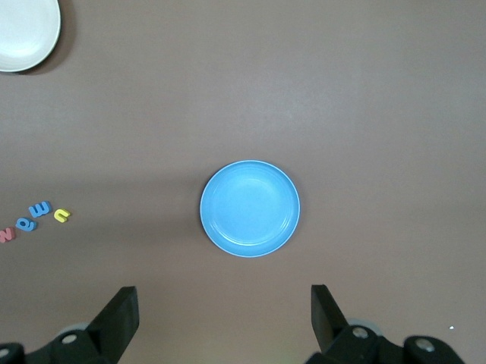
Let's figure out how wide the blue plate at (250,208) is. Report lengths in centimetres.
19.8

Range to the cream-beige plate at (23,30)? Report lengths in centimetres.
52.7

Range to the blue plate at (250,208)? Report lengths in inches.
23.6

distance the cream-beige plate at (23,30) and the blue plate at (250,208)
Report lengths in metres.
0.530

